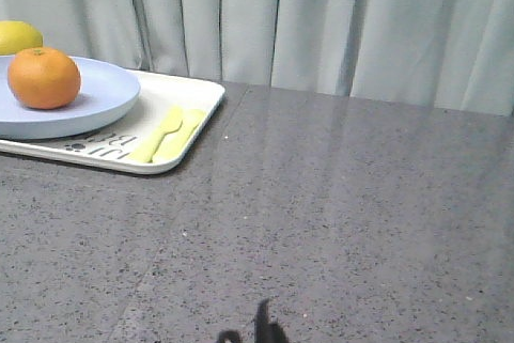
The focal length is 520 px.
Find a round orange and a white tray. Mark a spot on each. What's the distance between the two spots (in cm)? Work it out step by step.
Round orange: pixel (45, 79), depth ≈ 55.2 cm
White tray: pixel (104, 146), depth ≈ 52.7 cm
Difference in the image plane ≈ 10.0 cm
Depth difference = 55.2 - 52.7 = 2.5 cm
Total distance = √(difference in the image plane² + depth difference²) = √(10.0² + 2.5²) = 10.3 cm
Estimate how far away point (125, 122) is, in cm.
58.7
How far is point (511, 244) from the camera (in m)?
0.439
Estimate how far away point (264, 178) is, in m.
0.503
